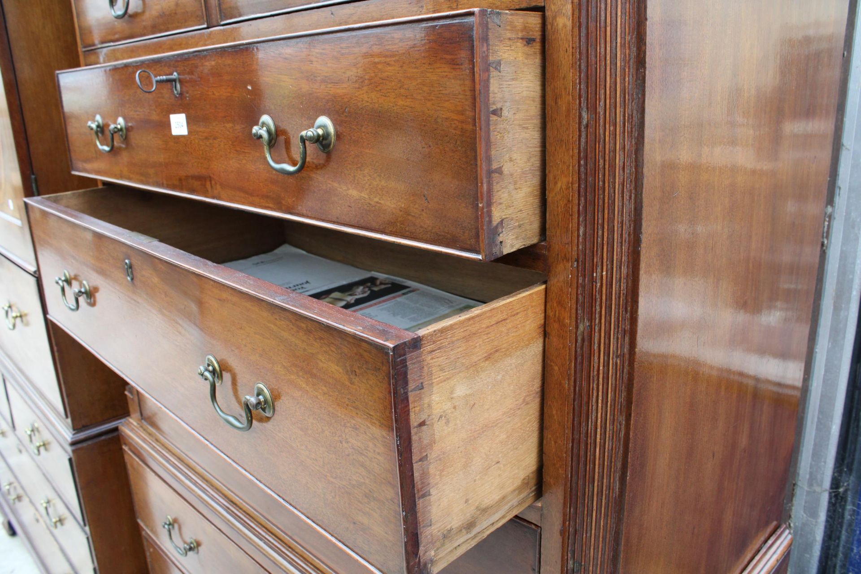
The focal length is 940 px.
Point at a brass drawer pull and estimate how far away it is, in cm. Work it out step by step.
Location: (308, 135)
Endpoints: (255, 138), (334, 138)
Size in the image = 334 - 255 = 79 px
Physical size: about 9.5 cm
Distance from the camera = focal length * physical size / size in the image = 940 * 9.5 / 79 = 113.0 cm
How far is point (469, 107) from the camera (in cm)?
96.5
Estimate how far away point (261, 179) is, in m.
1.27
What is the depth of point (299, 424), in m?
1.08
